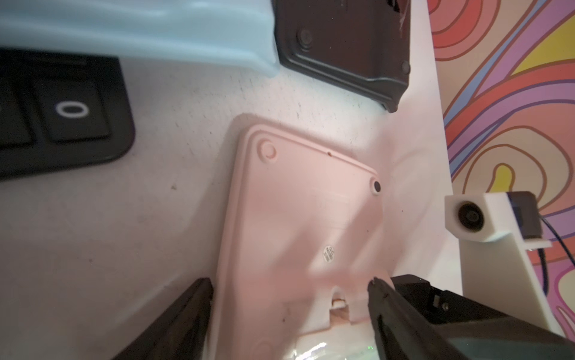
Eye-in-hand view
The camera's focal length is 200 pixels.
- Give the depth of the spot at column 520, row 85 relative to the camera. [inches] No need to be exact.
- 11 inches.
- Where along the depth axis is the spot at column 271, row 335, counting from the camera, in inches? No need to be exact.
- 3 inches.
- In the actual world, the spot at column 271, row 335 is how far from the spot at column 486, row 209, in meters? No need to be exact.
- 0.15 meters.
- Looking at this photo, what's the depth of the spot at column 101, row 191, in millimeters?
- 77 millimeters.
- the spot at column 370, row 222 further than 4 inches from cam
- Yep.
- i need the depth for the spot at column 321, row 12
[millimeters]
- 124 millimeters.
